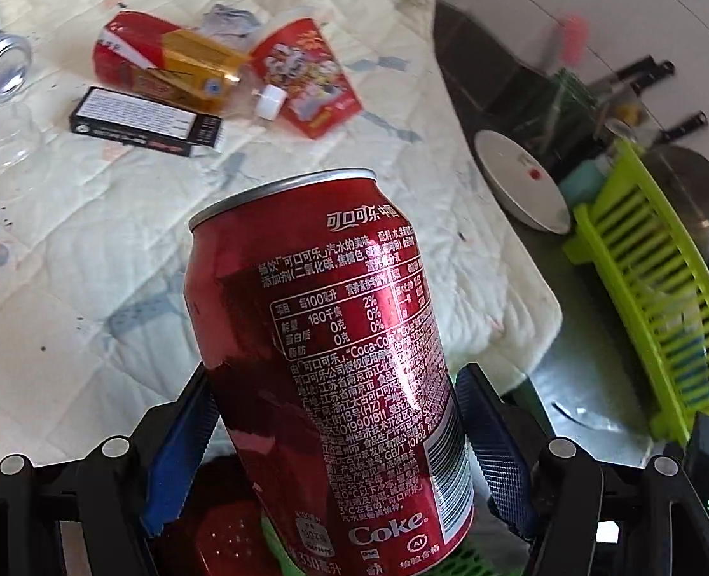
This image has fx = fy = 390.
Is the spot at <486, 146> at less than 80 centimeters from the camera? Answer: Yes
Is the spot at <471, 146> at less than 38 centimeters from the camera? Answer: No
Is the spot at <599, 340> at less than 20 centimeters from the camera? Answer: No
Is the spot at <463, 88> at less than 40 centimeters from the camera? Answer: No
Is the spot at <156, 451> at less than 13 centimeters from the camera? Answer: Yes
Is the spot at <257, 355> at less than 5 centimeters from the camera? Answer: No
